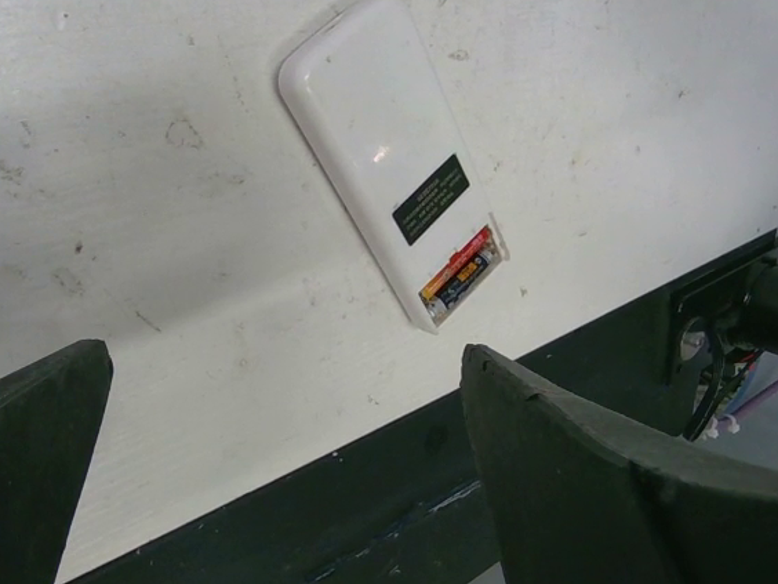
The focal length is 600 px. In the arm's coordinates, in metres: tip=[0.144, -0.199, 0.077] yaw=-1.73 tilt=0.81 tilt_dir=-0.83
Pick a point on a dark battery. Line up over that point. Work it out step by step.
Dark battery: at (472, 271)
Spot straight below the gripper: (181, 285)
Gap right in the image ≈ 0.128 m
Gap up in the image ≈ -0.009 m (measured parallel to the ground, though from here the point appears above the landing spot)
Image right, in the arm's axes = (cos(yaw), sin(yaw)) = (cos(-1.73), sin(-1.73)) = (-0.159, -0.987)
Image up, in the arm's axes = (-sin(yaw), cos(yaw)) = (0.987, -0.159)
Move = gap right × image right + gap up × image up = 0.128 × (-0.159, -0.987) + (-0.009) × (0.987, -0.159) = (-0.029, -0.125) m
Target = tip + move = (0.144, -0.199) + (-0.029, -0.125) = (0.115, -0.324) m
Distance to move = √((-0.029)² + (-0.125)²) = 0.128 m
Lined up before the move (within 0.02 m)? 0.128 ≥ 0.02, so no
